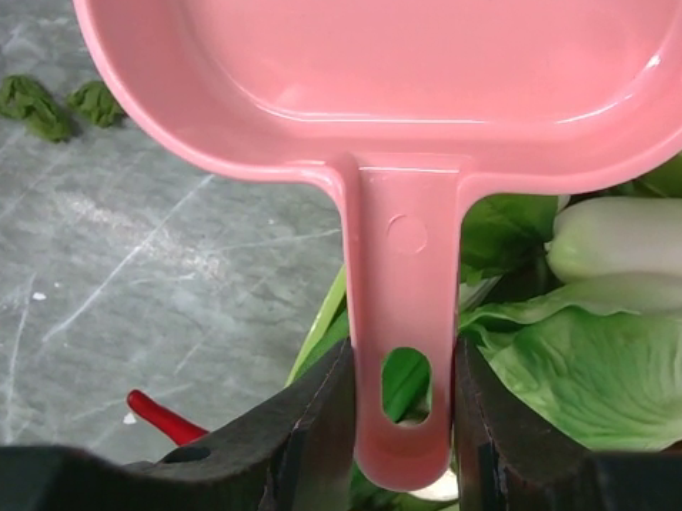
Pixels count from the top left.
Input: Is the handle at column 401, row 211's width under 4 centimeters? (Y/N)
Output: Y
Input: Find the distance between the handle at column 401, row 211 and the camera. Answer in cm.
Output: 12.3 centimeters
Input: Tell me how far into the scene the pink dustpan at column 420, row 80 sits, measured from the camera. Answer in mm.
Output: 131 millimeters
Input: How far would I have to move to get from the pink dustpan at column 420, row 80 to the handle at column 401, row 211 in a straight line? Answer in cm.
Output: 3.3 centimeters
